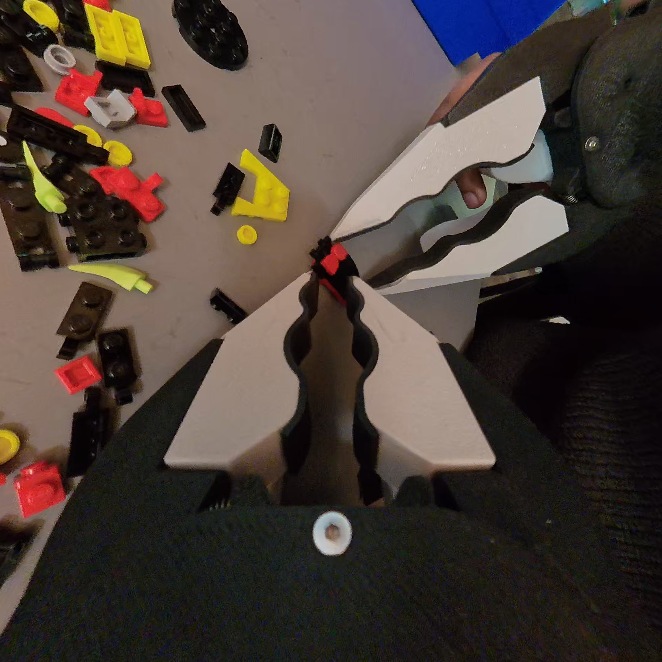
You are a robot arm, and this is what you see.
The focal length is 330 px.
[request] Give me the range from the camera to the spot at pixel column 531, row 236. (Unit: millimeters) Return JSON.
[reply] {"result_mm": 149}
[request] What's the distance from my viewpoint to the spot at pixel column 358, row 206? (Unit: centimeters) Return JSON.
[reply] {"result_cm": 14.2}
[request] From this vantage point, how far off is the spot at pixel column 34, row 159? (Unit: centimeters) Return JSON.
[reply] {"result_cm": 9.2}
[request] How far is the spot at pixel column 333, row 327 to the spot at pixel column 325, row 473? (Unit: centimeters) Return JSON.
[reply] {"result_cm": 6.6}
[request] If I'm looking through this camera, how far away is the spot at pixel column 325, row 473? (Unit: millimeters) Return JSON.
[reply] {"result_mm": 148}
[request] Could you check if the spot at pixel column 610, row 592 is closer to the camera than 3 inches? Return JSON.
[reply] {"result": true}
